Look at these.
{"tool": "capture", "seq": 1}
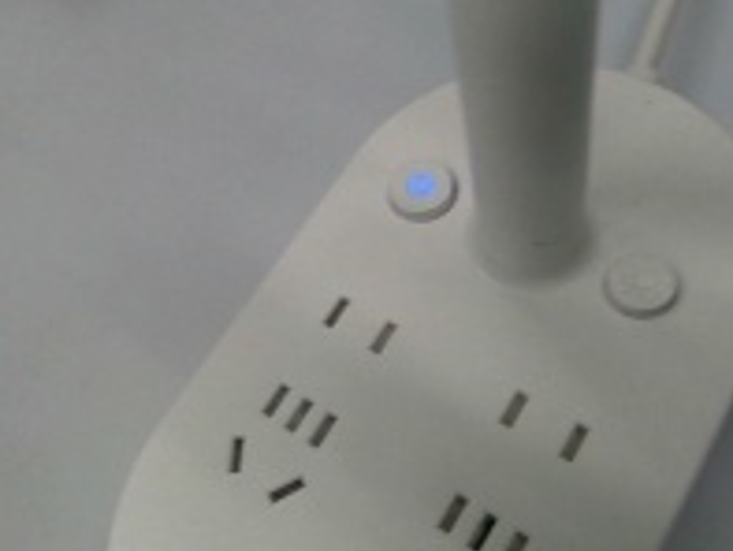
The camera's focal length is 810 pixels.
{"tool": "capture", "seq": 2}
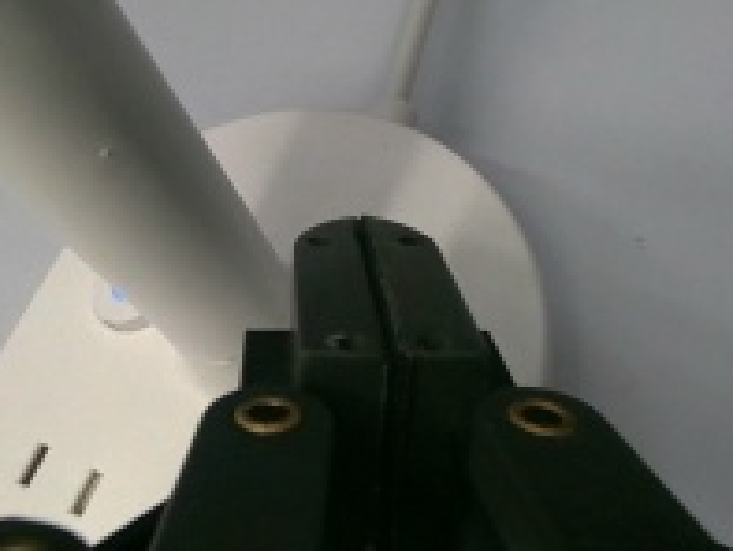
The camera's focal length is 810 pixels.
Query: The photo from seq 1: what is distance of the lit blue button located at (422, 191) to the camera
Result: 19.0 cm, roughly.
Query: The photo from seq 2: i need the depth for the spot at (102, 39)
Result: It's 7.3 cm away.
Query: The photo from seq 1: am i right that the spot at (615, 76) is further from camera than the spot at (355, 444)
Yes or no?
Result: Yes.
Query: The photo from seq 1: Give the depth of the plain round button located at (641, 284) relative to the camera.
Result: It's about 17.1 cm away.
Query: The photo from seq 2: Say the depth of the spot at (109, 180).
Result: That's 8.3 cm.
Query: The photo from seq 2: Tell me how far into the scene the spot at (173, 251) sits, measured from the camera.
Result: It's about 9.6 cm away.
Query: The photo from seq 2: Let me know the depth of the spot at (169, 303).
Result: That's 8.9 cm.
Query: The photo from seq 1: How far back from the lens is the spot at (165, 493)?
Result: Somewhere near 17.2 cm.
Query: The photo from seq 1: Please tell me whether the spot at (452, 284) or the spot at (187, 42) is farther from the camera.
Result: The spot at (187, 42) is further away.
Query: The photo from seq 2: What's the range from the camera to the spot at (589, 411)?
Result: It's 7.4 cm away.
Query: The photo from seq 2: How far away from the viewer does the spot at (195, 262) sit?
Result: About 8.6 cm from the camera.
